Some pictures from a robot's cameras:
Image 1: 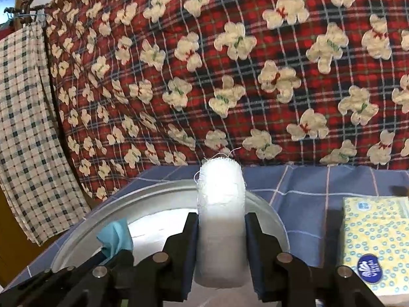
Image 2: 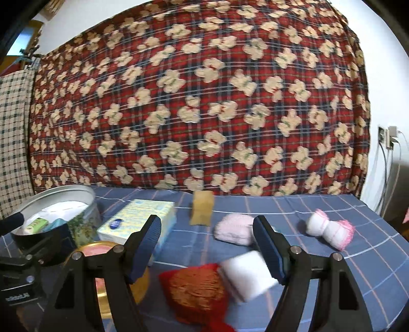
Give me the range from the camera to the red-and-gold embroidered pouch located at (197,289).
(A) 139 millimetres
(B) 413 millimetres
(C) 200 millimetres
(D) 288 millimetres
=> A
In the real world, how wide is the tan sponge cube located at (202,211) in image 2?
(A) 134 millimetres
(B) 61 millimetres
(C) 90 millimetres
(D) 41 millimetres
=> D
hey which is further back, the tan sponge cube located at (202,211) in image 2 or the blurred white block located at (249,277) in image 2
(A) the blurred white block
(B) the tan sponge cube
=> B
